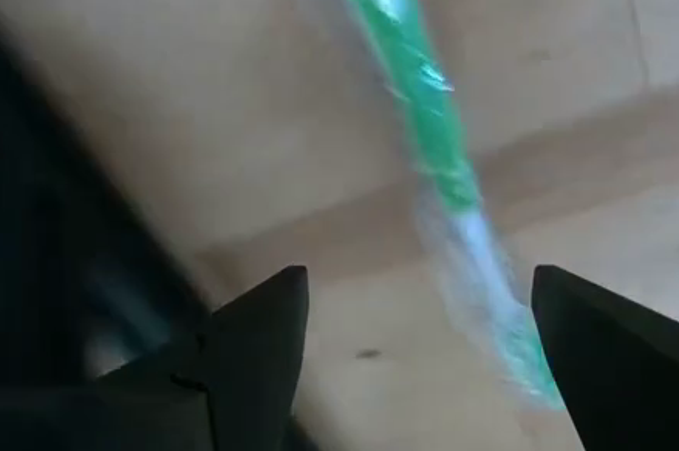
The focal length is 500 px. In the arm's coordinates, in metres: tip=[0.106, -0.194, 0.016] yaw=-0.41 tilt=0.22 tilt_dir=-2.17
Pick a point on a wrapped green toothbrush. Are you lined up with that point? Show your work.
Wrapped green toothbrush: at (421, 128)
Where the gripper would land: (415, 211)
Offset right in the picture ≈ 0.001 m
Offset up in the picture ≈ 0.023 m
Picture right, in the arm's axes = (cos(yaw), sin(yaw)) = (cos(-0.41), sin(-0.41)) = (0.917, -0.399)
Picture up, in the arm's axes = (-sin(yaw), cos(yaw)) = (0.399, 0.917)
Move = offset right × picture right + offset up × picture up = 0.001 × (0.917, -0.399) + 0.023 × (0.399, 0.917) = (0.010, 0.021) m
New position = tip + move = (0.106, -0.194) + (0.010, 0.021) = (0.116, -0.173) m
Distance to move = √(0.010² + 0.021²) = 0.023 m
Lined up (within 0.02 m)? 0.023 ≥ 0.02, so no
